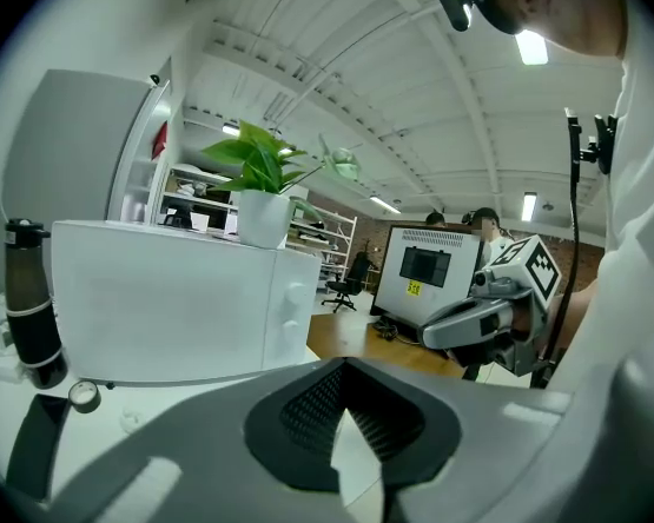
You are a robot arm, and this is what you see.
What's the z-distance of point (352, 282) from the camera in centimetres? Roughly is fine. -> about 317 centimetres
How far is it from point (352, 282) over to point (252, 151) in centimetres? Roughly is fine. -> about 304 centimetres
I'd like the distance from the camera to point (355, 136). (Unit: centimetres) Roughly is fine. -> about 258 centimetres
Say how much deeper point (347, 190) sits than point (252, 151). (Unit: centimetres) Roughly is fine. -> about 427 centimetres
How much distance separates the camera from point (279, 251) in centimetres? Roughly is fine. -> about 30 centimetres
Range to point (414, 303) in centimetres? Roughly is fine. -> about 69 centimetres
